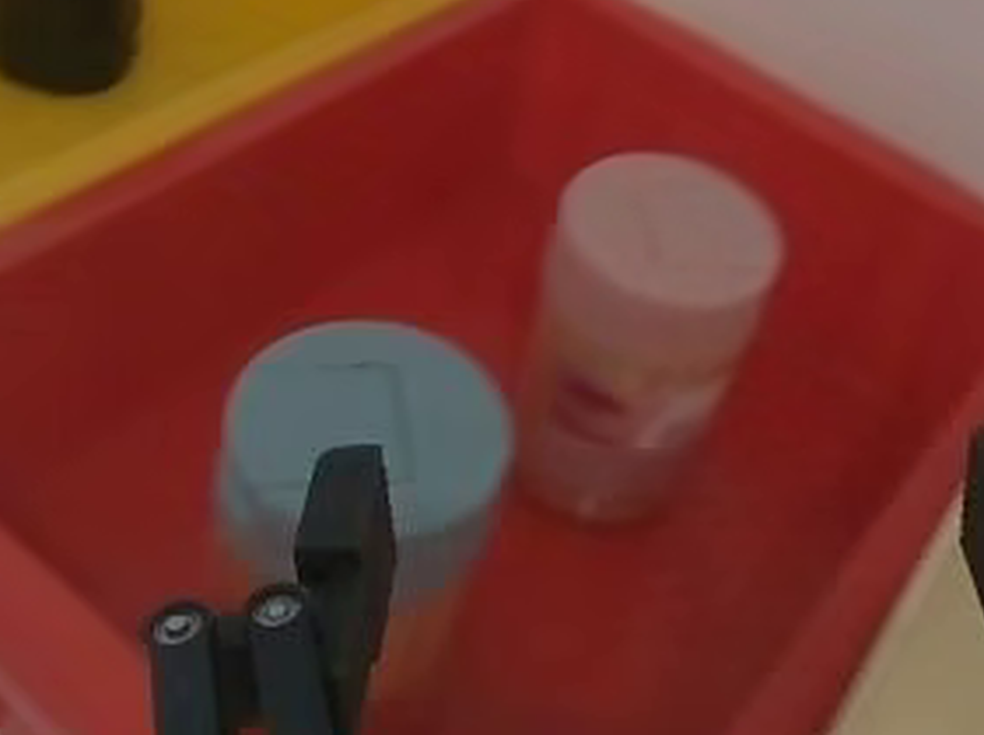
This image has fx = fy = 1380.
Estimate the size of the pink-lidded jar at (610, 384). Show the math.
Physical size ≈ 9.6 cm
Endpoints: (561, 507), (699, 163)
Size in pixels = √((699 - 561)² + (507 - 163)²) = 371 px
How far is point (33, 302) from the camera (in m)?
0.30
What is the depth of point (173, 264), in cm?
33.8
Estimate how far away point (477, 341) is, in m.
0.41
